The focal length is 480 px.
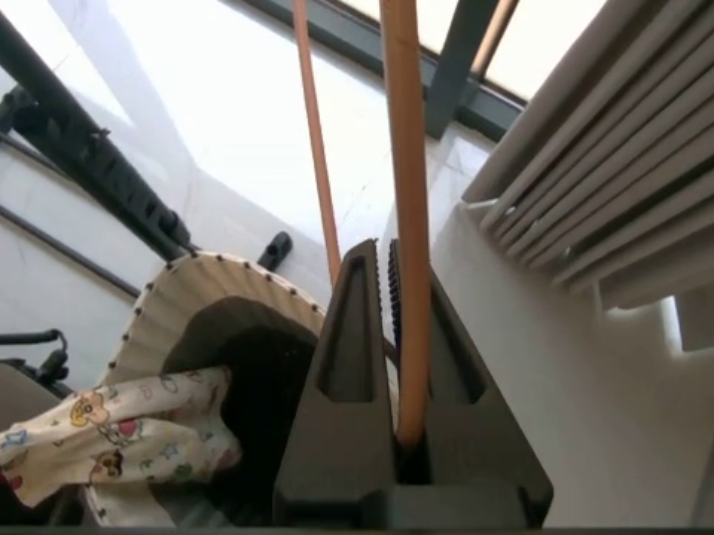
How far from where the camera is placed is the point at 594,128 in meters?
0.672

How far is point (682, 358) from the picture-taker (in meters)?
1.050

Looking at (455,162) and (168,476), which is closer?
(168,476)

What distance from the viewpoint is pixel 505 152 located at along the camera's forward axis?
2.744 ft

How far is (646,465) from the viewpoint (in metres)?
1.006

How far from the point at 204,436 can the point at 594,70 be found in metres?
0.702

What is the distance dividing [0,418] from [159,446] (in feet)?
1.017

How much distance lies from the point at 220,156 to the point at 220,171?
0.033 metres

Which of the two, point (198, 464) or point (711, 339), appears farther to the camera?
point (711, 339)

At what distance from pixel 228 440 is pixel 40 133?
52.1 centimetres

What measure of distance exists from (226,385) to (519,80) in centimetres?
80.3

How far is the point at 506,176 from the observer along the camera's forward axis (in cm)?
92.0

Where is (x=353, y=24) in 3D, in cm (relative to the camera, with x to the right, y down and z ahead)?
(-0.8, -54.3, 106.9)

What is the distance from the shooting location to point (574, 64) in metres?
0.626

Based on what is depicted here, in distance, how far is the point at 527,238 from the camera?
958 mm

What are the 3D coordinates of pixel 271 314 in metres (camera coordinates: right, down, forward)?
(-0.124, 0.068, 0.695)

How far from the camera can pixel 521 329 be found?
101.9cm

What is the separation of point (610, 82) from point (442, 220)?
0.502m

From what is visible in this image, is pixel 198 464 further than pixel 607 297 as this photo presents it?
No

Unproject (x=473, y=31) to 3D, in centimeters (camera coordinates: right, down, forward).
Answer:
(19.4, -39.2, 80.1)

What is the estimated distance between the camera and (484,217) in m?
1.042
